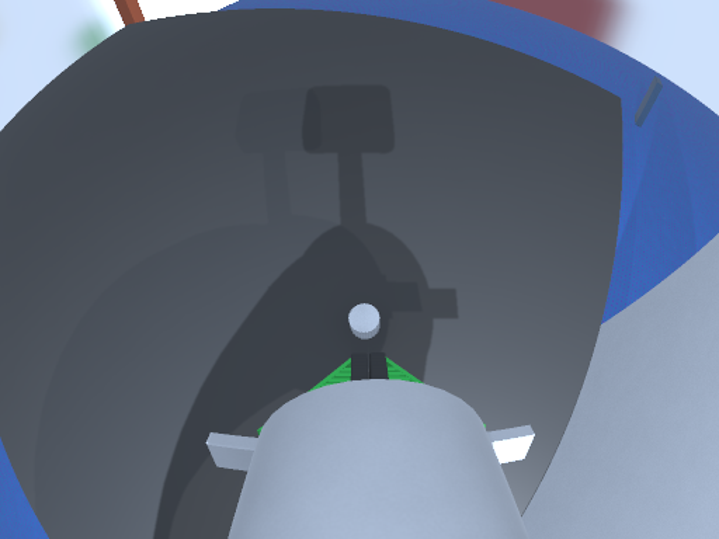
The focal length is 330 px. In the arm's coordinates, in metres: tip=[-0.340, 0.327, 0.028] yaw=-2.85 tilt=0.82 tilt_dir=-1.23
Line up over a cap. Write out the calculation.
Cap: pixel (364, 320)
Where the gripper would land if it went straight down: (372, 389)
Gap right in the picture ≈ -0.004 m
Gap up in the picture ≈ 0.043 m
Picture right, in the arm's axes = (cos(yaw), sin(yaw)) = (cos(-2.85), sin(-2.85)) = (-0.958, -0.287)
Picture up, in the arm's axes = (-sin(yaw), cos(yaw)) = (0.287, -0.958)
Move = gap right * picture right + gap up * picture up = -0.004 * (-0.958, -0.287) + 0.043 * (0.287, -0.958) = (0.016, -0.040) m
Goal = tip + move = (-0.340, 0.327) + (0.016, -0.040) = (-0.324, 0.287) m
Length of the move = sqrt(0.016^2 + (-0.040)^2) = 0.043 m
Lined up before moving (within 0.02 m)? 0.043 >= 0.02, so no
